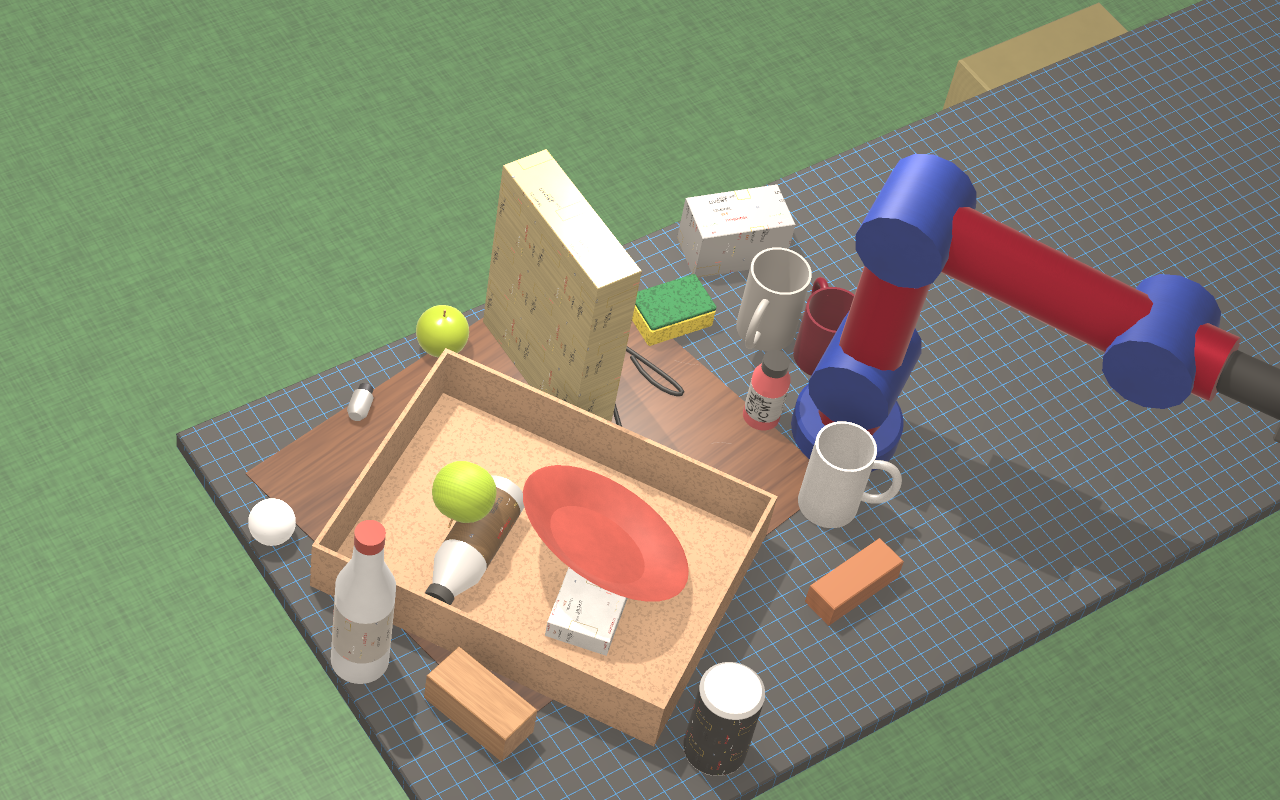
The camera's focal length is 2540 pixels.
Work out how far the spot at pixel (456, 619) is from the camera's viewpoint. -> around 2.59 m
Could you check which is nearer to the camera, the spot at pixel (612, 225) or the spot at pixel (568, 603)? -> the spot at pixel (568, 603)
Find the depth of the box seen at (733, 229). -> around 2.96 m
Please tell me the depth of the spot at pixel (454, 710) as seen from the camera. -> around 2.57 m
Distance to the spot at pixel (373, 337) exceeds distance to the spot at pixel (839, 609) by how much? -> around 1.35 m
Looking at this photo, what's the depth of the bottle seen at (474, 544)? -> around 2.66 m
is the spot at pixel (470, 515) closer than 6.5 m to the camera -> yep
